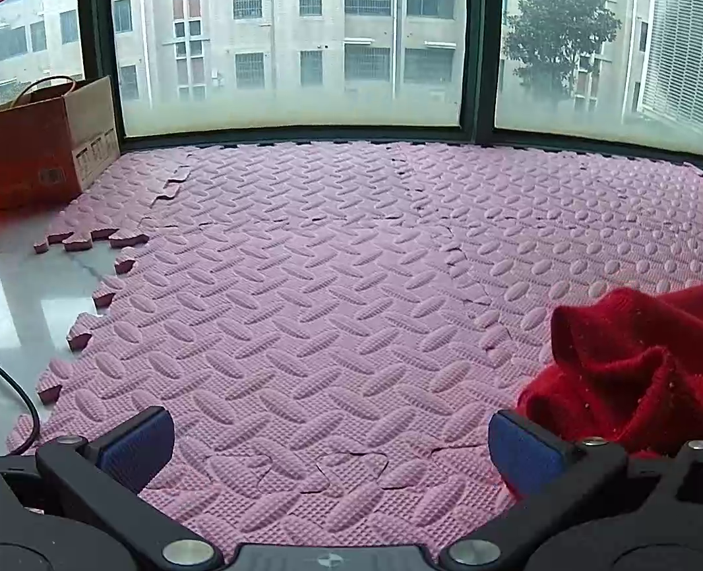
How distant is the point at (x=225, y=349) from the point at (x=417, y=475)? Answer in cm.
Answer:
The segment joining the point at (x=417, y=475) and the point at (x=225, y=349) has a length of 14.8 centimetres.
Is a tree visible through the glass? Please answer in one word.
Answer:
Yes
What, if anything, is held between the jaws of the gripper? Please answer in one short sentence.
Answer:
The gripper is holding nothing between its jaws.
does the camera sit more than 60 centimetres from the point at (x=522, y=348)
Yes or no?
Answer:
no
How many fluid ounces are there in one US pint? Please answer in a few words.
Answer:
16 fluid ounces
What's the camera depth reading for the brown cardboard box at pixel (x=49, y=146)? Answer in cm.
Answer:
In camera coordinates, the brown cardboard box at pixel (x=49, y=146) has a depth of 52.6 centimetres.
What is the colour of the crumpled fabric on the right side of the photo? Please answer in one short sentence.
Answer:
The crumpled fabric is red.
